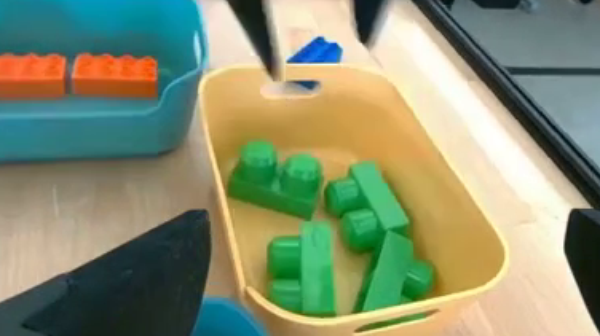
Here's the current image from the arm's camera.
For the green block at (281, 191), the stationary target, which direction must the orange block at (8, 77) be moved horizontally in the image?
right
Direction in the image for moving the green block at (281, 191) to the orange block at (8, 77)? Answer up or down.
up
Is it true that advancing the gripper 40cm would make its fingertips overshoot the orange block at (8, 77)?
yes
